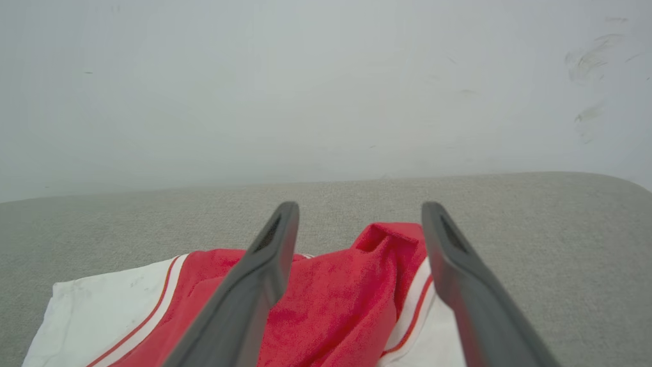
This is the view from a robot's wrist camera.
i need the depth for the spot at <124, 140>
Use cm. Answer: I'd estimate 64.2 cm.
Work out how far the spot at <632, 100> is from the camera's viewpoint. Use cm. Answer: Close to 44.8 cm.
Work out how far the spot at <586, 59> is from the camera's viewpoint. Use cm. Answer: Estimated at 43.2 cm.
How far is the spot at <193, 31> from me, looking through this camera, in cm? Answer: It's 51.2 cm away.
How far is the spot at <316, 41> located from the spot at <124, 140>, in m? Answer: Just about 0.428 m.
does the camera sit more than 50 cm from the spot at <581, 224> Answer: Nope.
